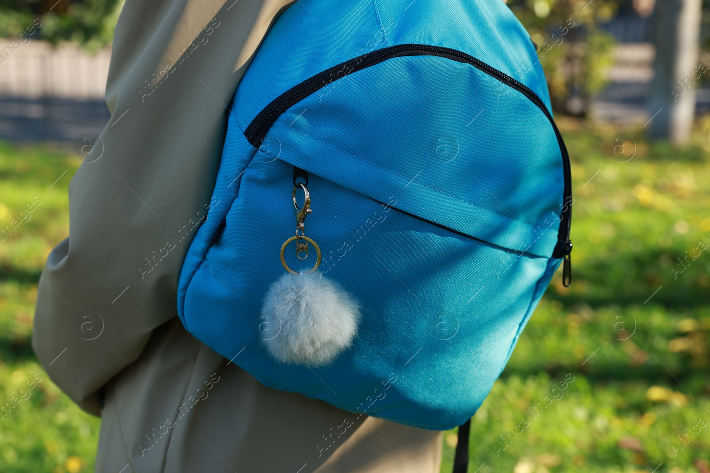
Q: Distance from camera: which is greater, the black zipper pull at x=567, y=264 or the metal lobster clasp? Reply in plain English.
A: Measured from the camera, the farther of the black zipper pull at x=567, y=264 and the metal lobster clasp is the black zipper pull.
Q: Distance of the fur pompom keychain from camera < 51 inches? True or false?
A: True
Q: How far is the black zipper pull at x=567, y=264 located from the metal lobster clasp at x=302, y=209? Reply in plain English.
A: The actual distance between the black zipper pull at x=567, y=264 and the metal lobster clasp at x=302, y=209 is close to 11.2 inches.
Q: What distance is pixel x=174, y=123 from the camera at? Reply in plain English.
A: Judging by eye, pixel x=174, y=123 is 28.0 inches from the camera.
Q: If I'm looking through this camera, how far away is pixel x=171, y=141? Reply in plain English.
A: Judging by eye, pixel x=171, y=141 is 28.0 inches from the camera.
